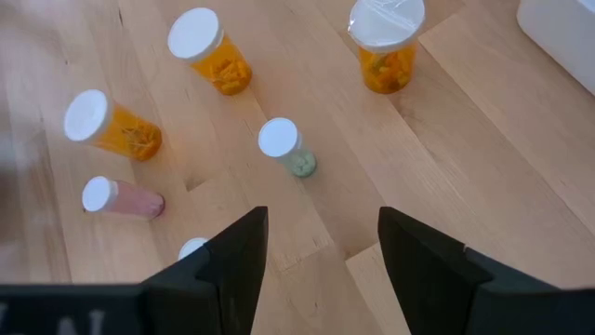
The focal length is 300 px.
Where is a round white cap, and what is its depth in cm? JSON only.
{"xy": [99, 192], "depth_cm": 21.8}
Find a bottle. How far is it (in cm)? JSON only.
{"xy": [282, 145], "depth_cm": 18.6}
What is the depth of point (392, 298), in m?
0.202
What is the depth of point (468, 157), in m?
0.211
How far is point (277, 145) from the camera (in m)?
0.187
